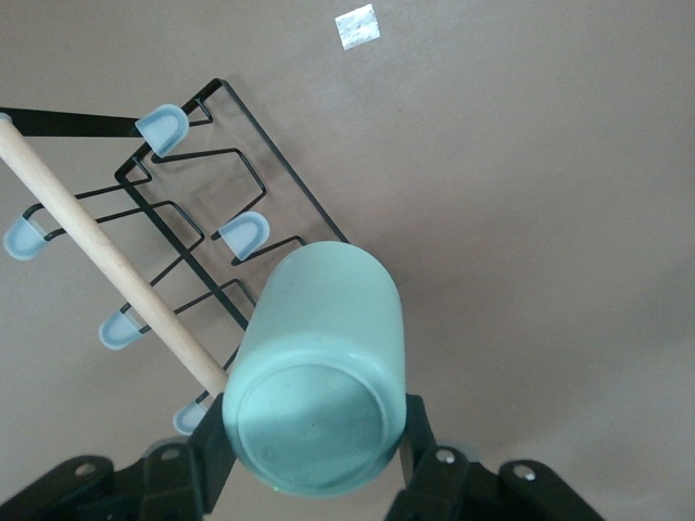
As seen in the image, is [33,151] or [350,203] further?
[350,203]

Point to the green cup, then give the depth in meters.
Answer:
(317, 368), 0.121 meters

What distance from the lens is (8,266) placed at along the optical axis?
41.9cm

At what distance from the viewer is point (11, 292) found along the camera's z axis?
0.43 metres

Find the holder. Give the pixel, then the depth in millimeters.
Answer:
(179, 244), 384 millimeters

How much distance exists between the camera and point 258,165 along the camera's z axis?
14.28 inches

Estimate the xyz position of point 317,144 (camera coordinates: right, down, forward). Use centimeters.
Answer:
(-2.7, -9.8, 35.2)

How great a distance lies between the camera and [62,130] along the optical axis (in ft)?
0.78

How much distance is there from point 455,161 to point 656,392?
0.28 metres

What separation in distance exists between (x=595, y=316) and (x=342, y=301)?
0.32 metres

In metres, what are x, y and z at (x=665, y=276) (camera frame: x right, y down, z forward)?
(0.267, 0.012, 0.353)

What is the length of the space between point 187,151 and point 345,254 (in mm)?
244

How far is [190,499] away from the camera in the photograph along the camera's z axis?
90 mm

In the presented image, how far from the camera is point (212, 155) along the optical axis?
1.196ft

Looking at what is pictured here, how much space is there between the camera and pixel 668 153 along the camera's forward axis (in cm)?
32.5

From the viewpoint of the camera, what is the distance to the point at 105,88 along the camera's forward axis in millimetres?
357

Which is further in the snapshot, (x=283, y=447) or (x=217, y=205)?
(x=217, y=205)

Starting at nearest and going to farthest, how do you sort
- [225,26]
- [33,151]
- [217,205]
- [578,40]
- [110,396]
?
[33,151] → [578,40] → [225,26] → [217,205] → [110,396]
